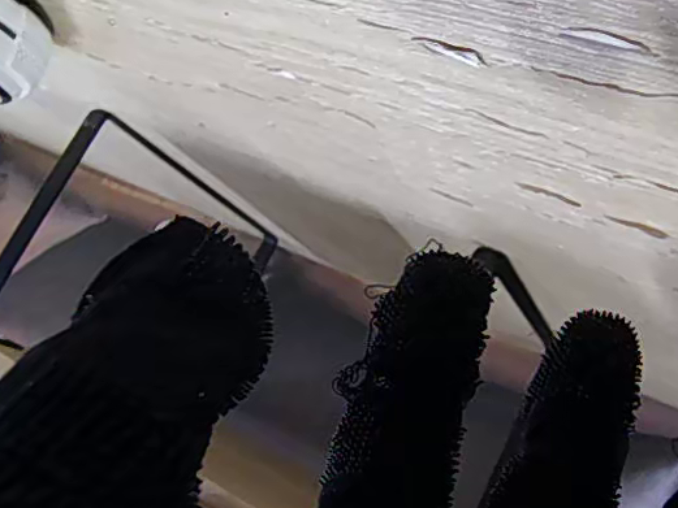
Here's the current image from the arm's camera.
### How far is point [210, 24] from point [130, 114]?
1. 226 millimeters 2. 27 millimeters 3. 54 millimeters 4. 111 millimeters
1. 226 millimeters

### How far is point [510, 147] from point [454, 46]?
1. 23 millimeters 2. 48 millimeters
2. 48 millimeters

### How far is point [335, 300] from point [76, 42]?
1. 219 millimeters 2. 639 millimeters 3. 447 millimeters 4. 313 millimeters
4. 313 millimeters

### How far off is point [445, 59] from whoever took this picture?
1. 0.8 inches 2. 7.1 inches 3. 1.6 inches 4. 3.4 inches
2. 7.1 inches

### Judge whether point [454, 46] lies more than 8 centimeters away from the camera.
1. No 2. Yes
2. Yes

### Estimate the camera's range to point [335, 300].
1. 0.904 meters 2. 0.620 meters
2. 0.620 meters

